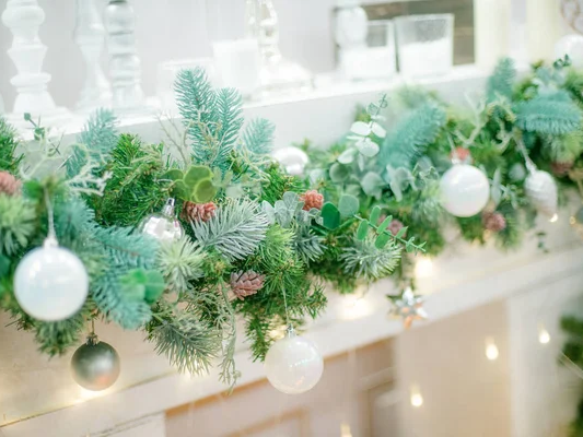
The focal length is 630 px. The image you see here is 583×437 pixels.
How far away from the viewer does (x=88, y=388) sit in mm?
630

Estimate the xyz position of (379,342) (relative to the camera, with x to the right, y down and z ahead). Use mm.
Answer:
(158, 224, 1140)

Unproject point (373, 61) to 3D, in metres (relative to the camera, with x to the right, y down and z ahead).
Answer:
(0.14, -0.26, 1.05)

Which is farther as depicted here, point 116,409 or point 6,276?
point 116,409

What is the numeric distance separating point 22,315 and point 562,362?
1.11 meters

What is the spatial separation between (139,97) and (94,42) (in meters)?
0.11

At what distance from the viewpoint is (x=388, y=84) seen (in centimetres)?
103

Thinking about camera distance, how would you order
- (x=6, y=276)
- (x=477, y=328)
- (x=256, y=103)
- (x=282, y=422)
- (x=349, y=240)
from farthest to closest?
1. (x=477, y=328)
2. (x=282, y=422)
3. (x=256, y=103)
4. (x=349, y=240)
5. (x=6, y=276)

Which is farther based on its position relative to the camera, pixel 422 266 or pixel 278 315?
pixel 422 266

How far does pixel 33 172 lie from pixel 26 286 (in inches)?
5.3

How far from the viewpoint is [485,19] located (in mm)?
1125

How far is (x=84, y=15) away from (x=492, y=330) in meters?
0.92

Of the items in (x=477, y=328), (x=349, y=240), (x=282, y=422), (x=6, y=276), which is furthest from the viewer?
(x=477, y=328)

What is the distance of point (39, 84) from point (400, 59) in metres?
0.60

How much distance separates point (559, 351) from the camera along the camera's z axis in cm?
131

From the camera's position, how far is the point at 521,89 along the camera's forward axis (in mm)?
969

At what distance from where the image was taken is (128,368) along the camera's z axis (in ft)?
2.52

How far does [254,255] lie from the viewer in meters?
0.65

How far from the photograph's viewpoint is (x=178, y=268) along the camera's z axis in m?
0.56

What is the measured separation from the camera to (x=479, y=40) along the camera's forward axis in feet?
3.76

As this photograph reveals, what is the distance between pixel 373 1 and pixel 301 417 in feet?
2.54

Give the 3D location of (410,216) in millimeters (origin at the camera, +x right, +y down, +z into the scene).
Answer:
(156, -2, 828)

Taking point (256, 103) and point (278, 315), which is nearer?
point (278, 315)
